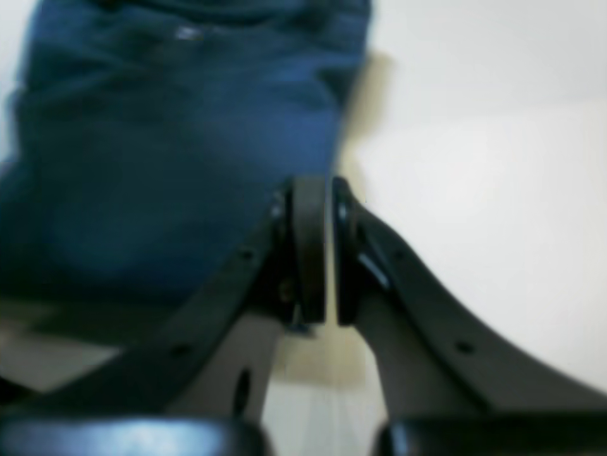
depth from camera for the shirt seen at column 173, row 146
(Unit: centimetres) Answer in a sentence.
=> It's about 19.4 centimetres away.
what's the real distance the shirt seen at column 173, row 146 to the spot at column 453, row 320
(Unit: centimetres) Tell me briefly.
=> Around 17.6 centimetres, point to point.
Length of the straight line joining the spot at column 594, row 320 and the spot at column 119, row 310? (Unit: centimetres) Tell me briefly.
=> Straight line: 25.5 centimetres.
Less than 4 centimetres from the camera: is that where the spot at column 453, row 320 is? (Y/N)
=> N
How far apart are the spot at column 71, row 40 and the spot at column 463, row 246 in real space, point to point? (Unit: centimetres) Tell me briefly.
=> Roughly 25.9 centimetres in a straight line.
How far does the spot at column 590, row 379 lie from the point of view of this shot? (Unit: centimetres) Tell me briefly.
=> About 17.5 centimetres.
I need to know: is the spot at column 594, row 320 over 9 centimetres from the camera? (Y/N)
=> Y
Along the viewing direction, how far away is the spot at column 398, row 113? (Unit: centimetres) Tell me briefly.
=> About 22.4 centimetres.
